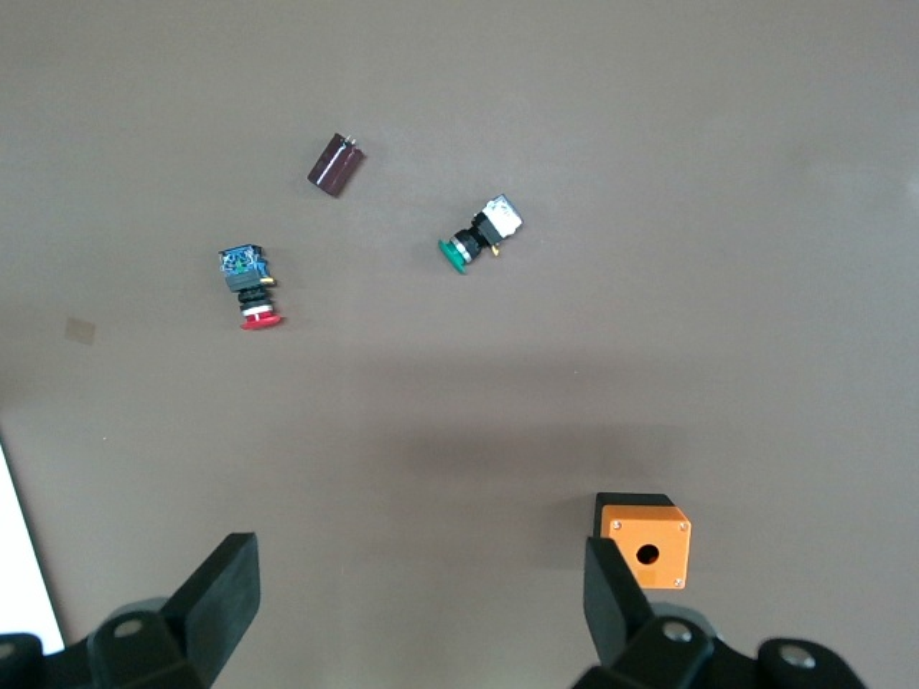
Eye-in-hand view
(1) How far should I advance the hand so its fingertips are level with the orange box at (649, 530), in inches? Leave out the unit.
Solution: 13.6
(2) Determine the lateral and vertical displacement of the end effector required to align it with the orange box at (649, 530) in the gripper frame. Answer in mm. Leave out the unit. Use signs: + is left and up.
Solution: (-192, -157)
